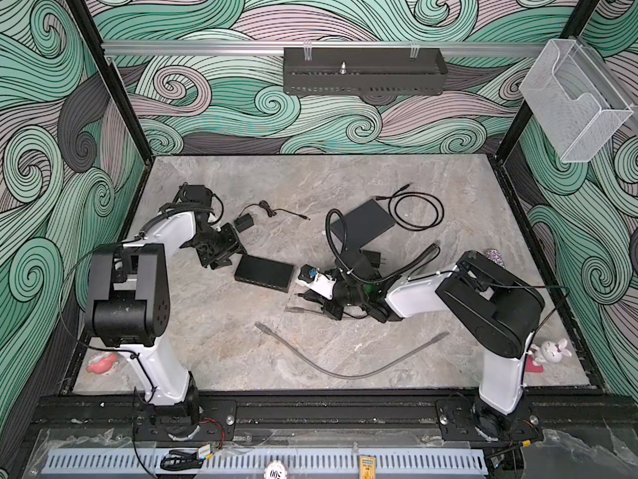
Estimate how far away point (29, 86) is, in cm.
75.9
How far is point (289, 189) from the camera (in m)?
1.17
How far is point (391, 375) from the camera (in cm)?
81.0
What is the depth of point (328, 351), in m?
0.84
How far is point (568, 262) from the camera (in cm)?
97.6
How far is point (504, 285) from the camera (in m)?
0.52
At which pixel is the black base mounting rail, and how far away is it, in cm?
(49, 413), 76.7 cm
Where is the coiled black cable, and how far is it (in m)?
(394, 199), 1.132 m
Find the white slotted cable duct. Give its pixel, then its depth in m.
(460, 458), 0.712 m
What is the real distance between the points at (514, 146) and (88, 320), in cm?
125.3
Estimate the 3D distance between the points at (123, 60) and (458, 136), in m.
1.05
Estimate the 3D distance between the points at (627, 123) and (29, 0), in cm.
125.2
